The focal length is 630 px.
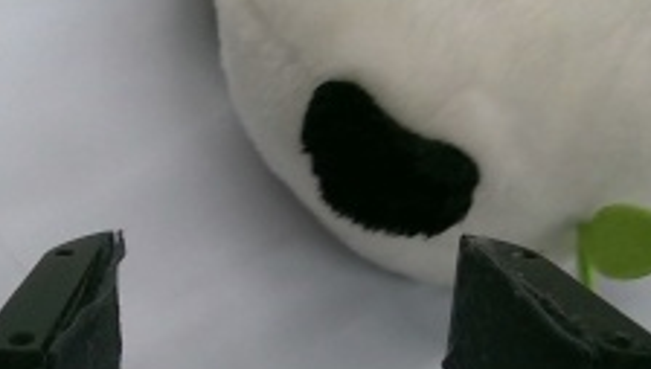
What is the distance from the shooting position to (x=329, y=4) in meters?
0.13

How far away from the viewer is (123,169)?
19.0 cm

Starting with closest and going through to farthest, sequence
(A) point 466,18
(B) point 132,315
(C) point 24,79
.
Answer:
(A) point 466,18 → (B) point 132,315 → (C) point 24,79

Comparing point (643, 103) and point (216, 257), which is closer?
point (643, 103)

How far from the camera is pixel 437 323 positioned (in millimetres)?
191

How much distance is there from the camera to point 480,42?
0.429 ft

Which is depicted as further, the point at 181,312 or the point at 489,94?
the point at 181,312

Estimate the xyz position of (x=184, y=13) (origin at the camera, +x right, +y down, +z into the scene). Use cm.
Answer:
(-5.5, -6.6, 24.4)

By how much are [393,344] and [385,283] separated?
2.0 centimetres

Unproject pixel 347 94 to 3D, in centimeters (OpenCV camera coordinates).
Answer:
(0.4, -1.8, 13.3)

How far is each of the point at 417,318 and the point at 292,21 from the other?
9.7cm

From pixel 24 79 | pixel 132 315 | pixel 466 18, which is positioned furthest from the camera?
pixel 24 79

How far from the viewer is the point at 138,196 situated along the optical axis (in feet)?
0.61

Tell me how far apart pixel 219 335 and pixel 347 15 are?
3.46 inches

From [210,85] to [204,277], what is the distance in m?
0.08

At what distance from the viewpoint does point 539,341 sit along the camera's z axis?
0.268 feet

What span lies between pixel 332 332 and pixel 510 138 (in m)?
0.07

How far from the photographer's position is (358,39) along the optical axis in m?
0.13

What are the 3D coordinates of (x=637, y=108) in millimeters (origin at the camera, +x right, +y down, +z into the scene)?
(62, -15, 139)

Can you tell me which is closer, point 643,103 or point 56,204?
point 643,103

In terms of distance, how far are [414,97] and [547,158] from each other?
0.103 ft

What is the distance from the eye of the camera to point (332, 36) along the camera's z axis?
132 millimetres

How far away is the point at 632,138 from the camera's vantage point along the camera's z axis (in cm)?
14.1
